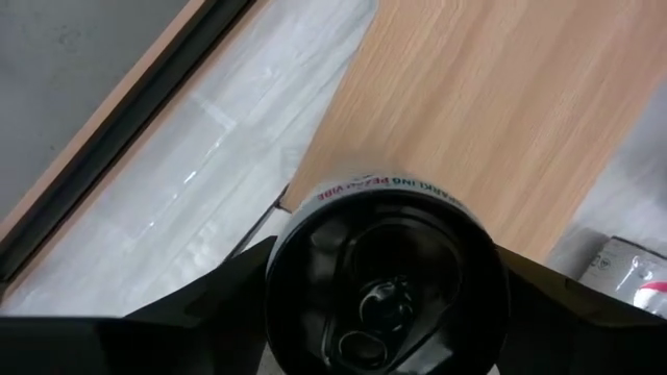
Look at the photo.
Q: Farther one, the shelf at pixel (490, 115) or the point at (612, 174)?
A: point at (612, 174)
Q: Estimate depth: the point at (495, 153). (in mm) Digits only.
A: 237
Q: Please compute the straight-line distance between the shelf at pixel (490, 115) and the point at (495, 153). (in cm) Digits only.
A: 2.7
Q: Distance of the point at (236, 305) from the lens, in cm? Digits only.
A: 6.9
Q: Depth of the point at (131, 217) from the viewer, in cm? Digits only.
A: 29.0
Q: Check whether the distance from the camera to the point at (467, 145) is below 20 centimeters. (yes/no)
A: No.
